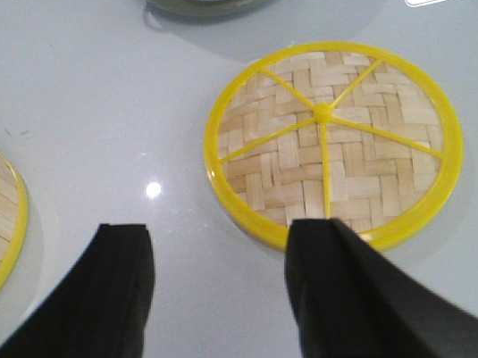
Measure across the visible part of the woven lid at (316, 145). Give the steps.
Actual size ≈ 21.5 cm
Edges: (205, 145), (461, 145)
Apparent size = 461 - 205 = 256 px
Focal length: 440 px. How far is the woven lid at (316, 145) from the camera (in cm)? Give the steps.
Distance from the camera = focal length · actual size / apparent size = 440 · 21.5 / 256 = 37.0 cm
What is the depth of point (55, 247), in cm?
40.7
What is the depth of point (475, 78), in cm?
41.6
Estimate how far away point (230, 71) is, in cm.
48.4
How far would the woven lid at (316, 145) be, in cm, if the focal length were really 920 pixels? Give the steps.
Distance from the camera = focal length · actual size / apparent size = 920 · 21.5 / 256 = 77.3 cm
